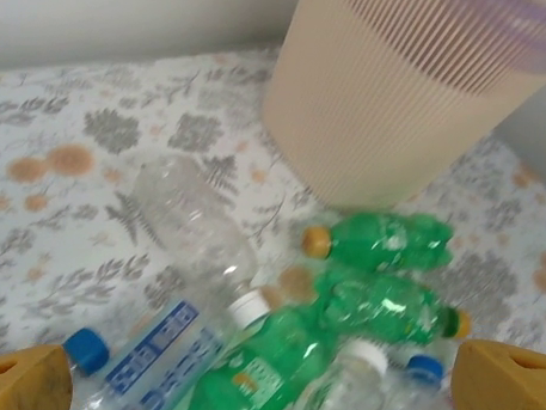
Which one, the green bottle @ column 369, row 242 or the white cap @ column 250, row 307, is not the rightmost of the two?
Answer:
the white cap
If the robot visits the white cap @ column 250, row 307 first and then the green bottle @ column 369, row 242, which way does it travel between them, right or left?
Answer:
right
